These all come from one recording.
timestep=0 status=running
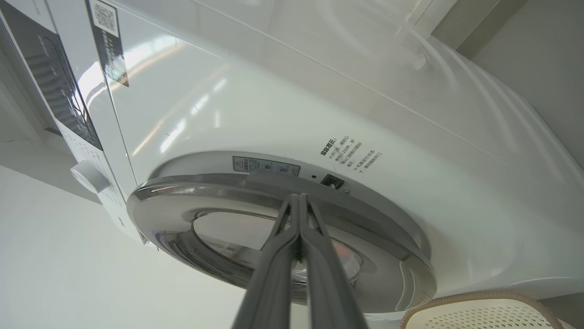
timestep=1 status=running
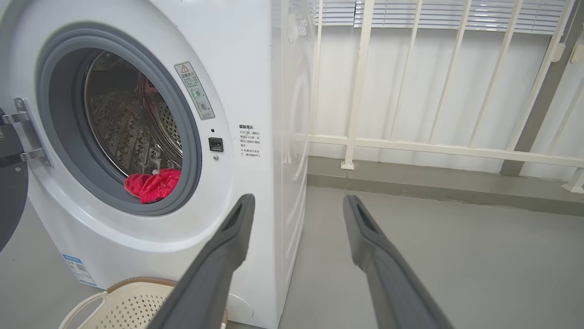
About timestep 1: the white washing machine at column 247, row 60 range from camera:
28.3 centimeters
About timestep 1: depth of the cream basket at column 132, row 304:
53.4 centimeters
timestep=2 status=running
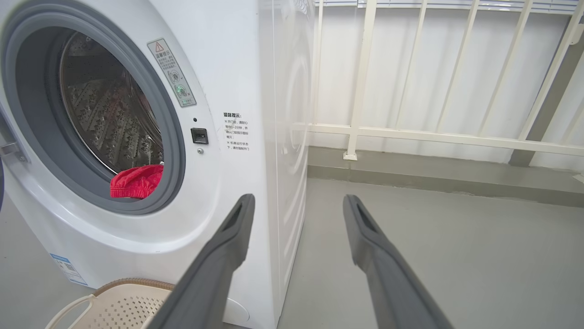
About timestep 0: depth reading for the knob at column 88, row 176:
32.9 centimeters
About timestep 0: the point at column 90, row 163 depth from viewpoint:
32.5 centimeters
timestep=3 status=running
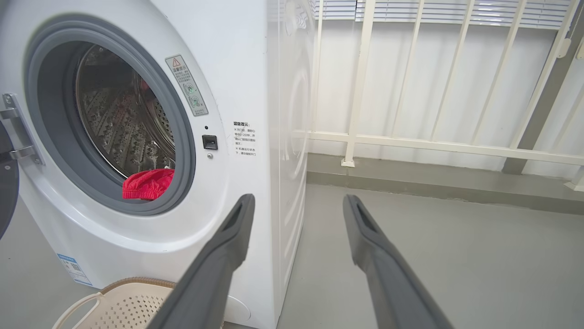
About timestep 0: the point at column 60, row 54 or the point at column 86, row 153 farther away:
The point at column 86, row 153
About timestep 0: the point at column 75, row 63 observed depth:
19.0 centimeters
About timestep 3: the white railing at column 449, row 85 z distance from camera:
106.9 centimeters
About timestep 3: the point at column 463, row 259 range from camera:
77.4 centimeters
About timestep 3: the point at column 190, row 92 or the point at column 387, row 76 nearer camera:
The point at column 190, row 92
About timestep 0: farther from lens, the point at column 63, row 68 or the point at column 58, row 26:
The point at column 63, row 68
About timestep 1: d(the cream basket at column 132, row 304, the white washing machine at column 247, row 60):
62.0 centimeters
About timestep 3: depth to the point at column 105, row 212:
47.8 centimeters
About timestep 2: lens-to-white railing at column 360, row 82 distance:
107.4 centimeters
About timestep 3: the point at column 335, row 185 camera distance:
125.3 centimeters
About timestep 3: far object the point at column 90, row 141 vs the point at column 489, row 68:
The point at column 489, row 68
